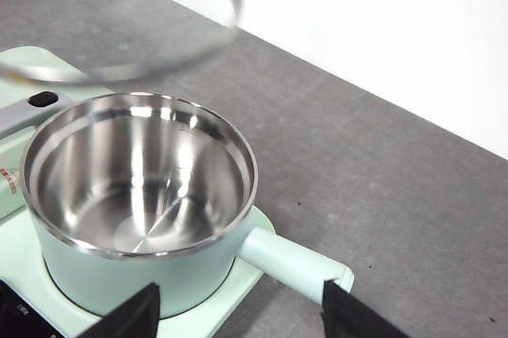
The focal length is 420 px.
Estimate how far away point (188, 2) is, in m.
0.787
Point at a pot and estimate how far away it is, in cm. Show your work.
Location: (138, 182)
Edge pixels: (173, 98), (194, 306)
Size in pixels = √((194 − 173)² + (306 − 98)²) = 209 px
Physical size ≈ 16.2 cm
Depth = focal length × physical size / size in pixels = 420 × 16.2 / 209 = 32.6 cm
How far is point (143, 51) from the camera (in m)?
0.649
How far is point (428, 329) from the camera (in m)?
0.404
